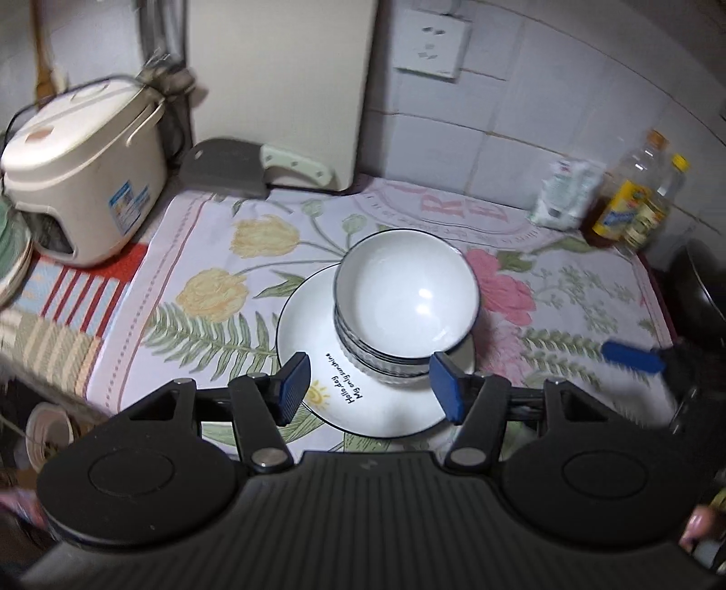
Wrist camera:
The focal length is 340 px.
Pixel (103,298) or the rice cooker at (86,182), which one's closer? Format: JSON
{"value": "rice cooker at (86,182)"}
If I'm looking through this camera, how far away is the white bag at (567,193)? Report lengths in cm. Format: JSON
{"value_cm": 49}
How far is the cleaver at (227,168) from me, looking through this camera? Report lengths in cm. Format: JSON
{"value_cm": 46}
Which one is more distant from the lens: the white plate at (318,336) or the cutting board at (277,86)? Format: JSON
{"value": "cutting board"}
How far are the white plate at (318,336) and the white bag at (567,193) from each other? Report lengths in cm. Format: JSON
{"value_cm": 47}
